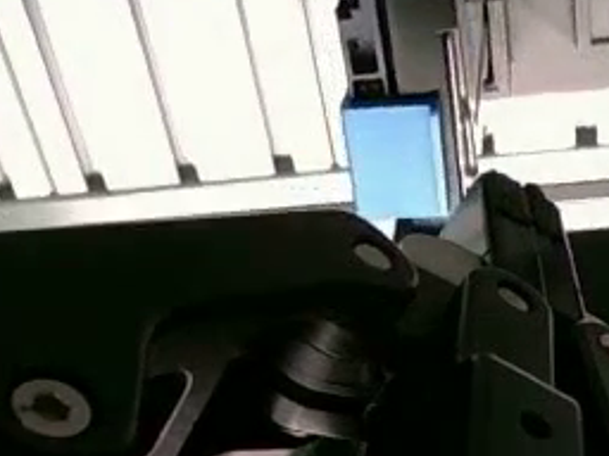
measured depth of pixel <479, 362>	97mm
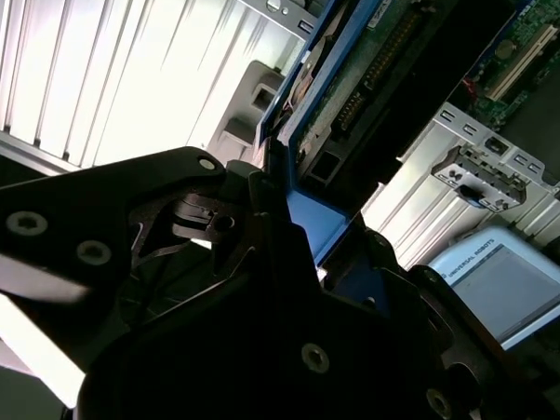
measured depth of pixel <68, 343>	63mm
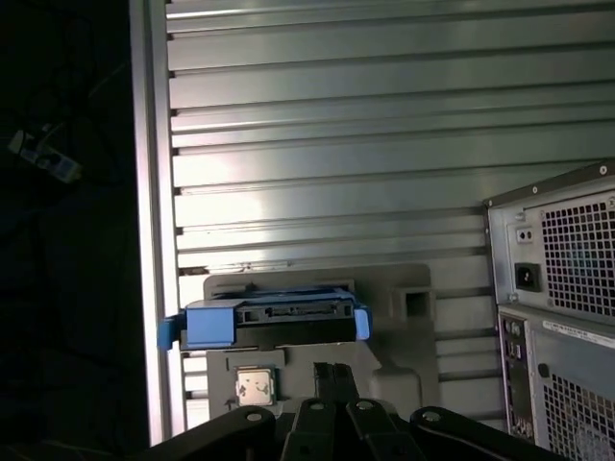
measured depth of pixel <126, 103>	1214mm
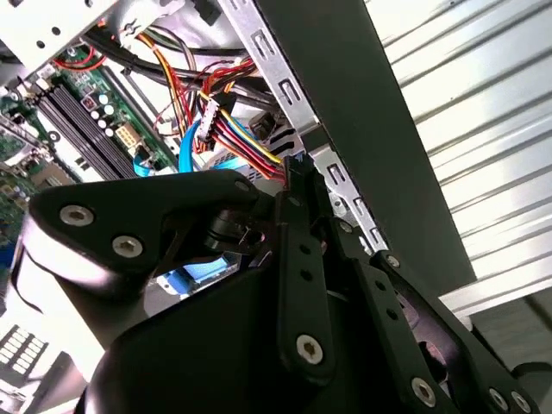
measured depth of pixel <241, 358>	65mm
